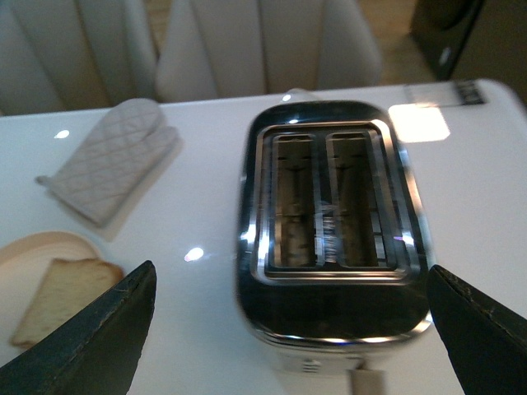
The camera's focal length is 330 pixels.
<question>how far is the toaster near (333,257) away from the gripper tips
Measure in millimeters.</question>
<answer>156 mm</answer>
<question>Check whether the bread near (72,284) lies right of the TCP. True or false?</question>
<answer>false</answer>
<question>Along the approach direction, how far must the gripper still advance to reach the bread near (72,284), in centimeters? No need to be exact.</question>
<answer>23 cm</answer>
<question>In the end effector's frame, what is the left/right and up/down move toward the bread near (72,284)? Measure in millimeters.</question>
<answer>251 mm left and 228 mm down</answer>
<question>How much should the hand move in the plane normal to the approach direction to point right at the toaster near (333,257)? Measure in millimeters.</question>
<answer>45 mm right and 91 mm down</answer>
